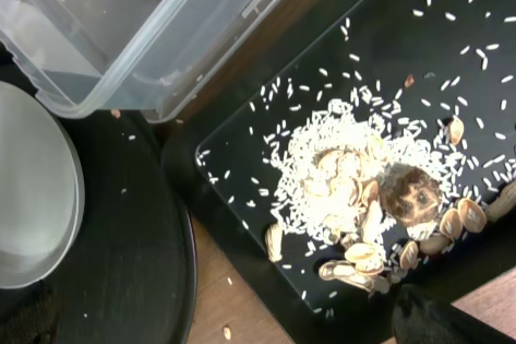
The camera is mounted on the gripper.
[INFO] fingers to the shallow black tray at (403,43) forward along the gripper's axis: 0.170 meters
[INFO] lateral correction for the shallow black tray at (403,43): Right
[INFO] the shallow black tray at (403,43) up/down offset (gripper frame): Up: 0.052 meters
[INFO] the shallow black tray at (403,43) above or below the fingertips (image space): Above
